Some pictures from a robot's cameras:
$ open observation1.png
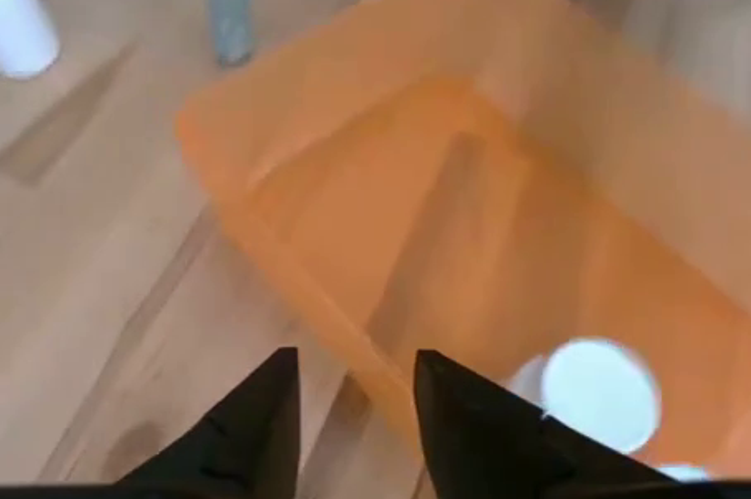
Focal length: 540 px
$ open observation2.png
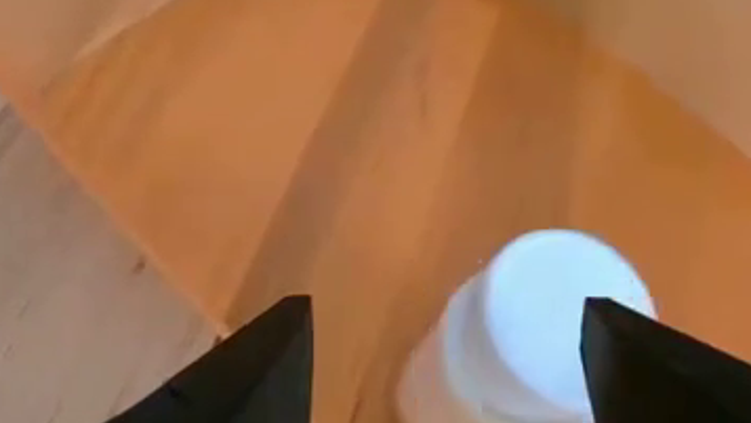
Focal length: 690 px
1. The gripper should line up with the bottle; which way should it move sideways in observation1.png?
Left
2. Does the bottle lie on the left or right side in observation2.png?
Right
